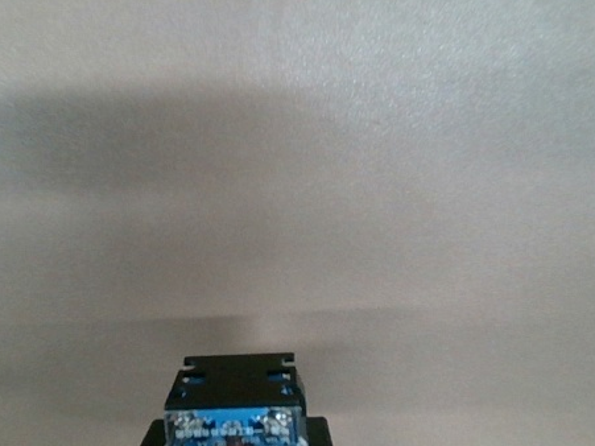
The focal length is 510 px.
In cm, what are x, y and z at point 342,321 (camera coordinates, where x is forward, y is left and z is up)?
(18.6, -1.6, -3.6)

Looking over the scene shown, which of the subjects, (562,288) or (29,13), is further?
(562,288)

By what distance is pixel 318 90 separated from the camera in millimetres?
166

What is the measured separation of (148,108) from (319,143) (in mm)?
57

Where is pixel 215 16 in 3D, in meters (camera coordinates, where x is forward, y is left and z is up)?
(0.160, 0.025, 0.063)

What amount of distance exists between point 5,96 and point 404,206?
0.136 meters

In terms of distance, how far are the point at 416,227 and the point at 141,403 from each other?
0.123 m

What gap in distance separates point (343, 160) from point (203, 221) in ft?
0.169

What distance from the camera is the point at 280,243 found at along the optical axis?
7.00 inches

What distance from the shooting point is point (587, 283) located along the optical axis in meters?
0.186

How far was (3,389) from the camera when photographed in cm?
18.8

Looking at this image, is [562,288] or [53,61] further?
[562,288]

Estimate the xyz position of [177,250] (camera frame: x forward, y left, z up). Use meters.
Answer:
(0.177, 0.042, -0.010)

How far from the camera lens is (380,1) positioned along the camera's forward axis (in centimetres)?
16.1

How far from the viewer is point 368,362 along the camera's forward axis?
19.0 cm

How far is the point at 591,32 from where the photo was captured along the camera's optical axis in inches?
6.51

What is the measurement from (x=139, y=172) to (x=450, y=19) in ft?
0.360

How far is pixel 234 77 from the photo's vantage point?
0.164 m

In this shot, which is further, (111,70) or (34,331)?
(34,331)

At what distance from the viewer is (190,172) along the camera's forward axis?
171 millimetres

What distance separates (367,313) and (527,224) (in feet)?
0.206
